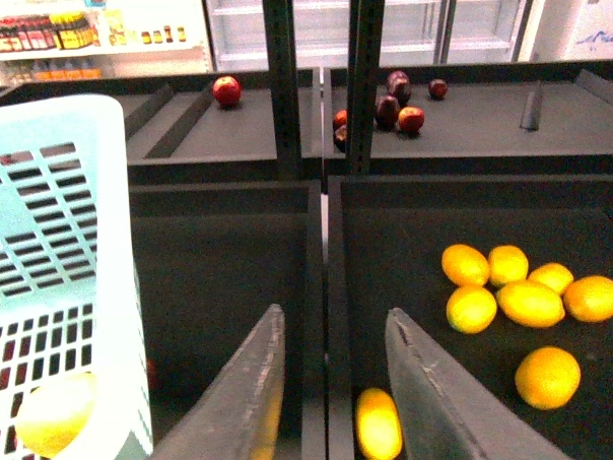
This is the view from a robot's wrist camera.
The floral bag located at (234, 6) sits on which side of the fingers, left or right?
I can't spot any floral bag.
